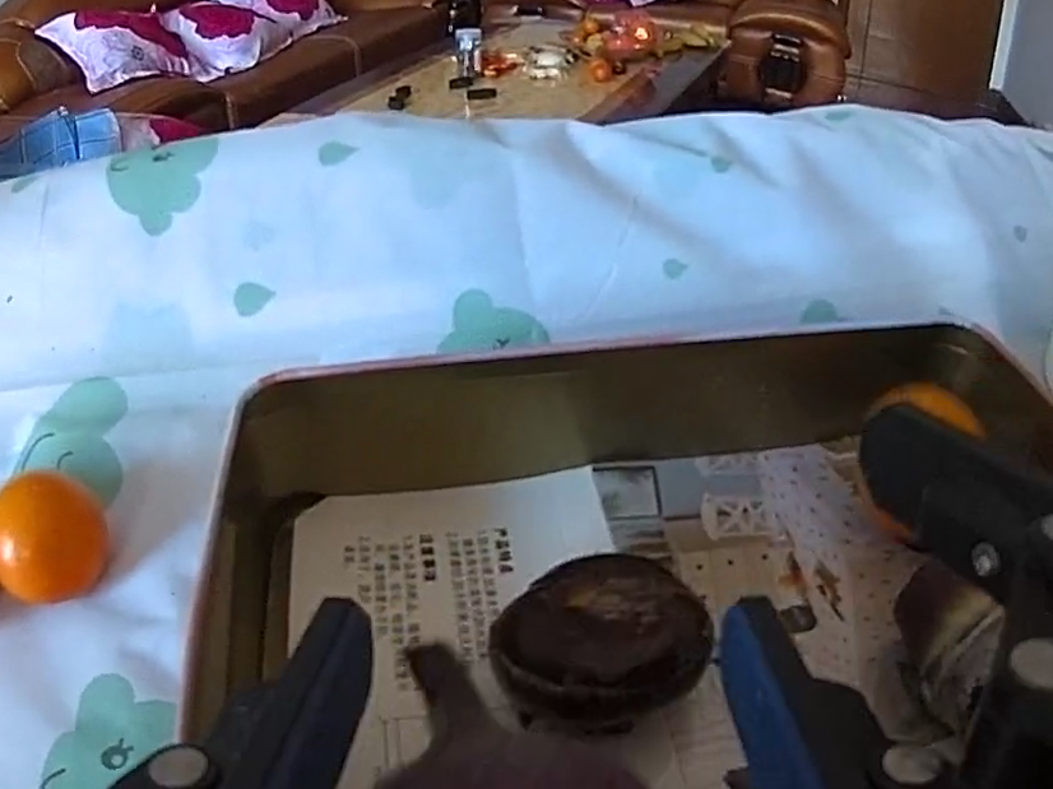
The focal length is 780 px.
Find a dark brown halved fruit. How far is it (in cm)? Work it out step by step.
Pixel: (601, 649)
Endpoints: (509, 698), (689, 588)
Size in pixels = √((689 − 509)² + (698 − 588)²) = 211 px
True size ≈ 4.1 cm
Distance = focal length × true size / size in pixels = 780 × 4.1 / 211 = 15.2 cm
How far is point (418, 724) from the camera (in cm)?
15.7
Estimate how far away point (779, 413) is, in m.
0.213
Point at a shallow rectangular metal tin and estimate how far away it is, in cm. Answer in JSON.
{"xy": [566, 375], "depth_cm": 19.0}
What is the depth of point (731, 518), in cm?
20.4
